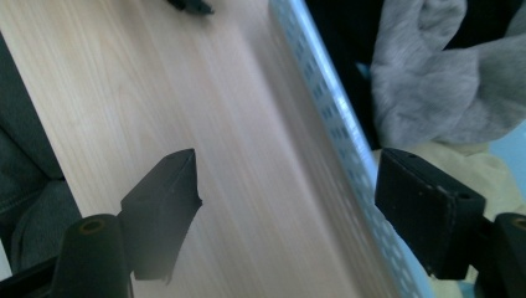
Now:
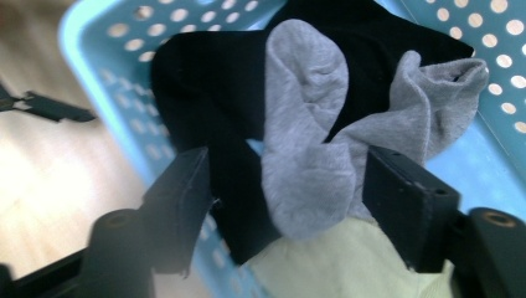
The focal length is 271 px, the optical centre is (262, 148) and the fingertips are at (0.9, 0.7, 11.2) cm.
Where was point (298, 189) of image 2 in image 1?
[419, 91]
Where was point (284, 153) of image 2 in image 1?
[396, 67]
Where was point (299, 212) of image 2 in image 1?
[408, 119]
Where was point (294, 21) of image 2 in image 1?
out of view
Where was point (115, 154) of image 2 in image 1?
[223, 60]
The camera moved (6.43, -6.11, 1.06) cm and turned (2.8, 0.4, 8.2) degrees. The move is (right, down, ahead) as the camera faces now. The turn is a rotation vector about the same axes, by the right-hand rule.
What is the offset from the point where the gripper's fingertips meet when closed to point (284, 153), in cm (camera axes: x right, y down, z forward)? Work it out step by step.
Match in image 1: (396, 67)
Lens distortion: small
Without the rotation = (396, 67) rotated by (-2.8, -0.4, -8.2) degrees = (380, 64)
Shift in x = 380 - 284 = 96 px
Pixels from centre = 380 - 262 = 118 px
Depth = (focal length × move right - pixels from centre × move ahead) / shift = (271 × 6.43 - 118 × 1.06) / 96 = (1742.53 - 125.08) / 96 = 1617.45 / 96 = 16.8 cm
Right of the camera = (x - centre x) × depth / focal length = (284 - 262) × 16.8 / 271 = 1.4 cm
Down from the camera = (y - centre y) × depth / focal length = (153 - 148) × 16.8 / 271 = 0.3 cm
From the fingertips = (right, down, depth) - fingertips = (1.4, 0.3, 16.8) - (0.9, 0.7, 11.2) = (0.5, -0.4, 5.6) cm
Between the fingers? no
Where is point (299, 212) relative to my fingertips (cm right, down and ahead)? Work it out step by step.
Match in image 1: (408, 119)
Lens distortion: small
Without the rotation = (408, 119) rotated by (-2.8, -0.4, -8.2) degrees = (400, 112)
Shift in x = 400 - 299 = 101 px
Pixels from centre = 400 - 262 = 138 px
Depth = (focal length × move right - pixels from centre × move ahead) / shift = (271 × 6.43 - 138 × 1.06) / 101 = (1742.53 - 146.28) / 101 = 1596.25 / 101 = 15.8 cm
Right of the camera = (x - centre x) × depth / focal length = (299 - 262) × 15.8 / 271 = 2.2 cm
Down from the camera = (y - centre y) × depth / focal length = (212 - 148) × 15.8 / 271 = 3.7 cm
From the fingertips = (right, down, depth) - fingertips = (2.2, 3.7, 15.8) - (0.9, 0.7, 11.2) = (1.3, 3.0, 4.6) cm
Between the fingers? no
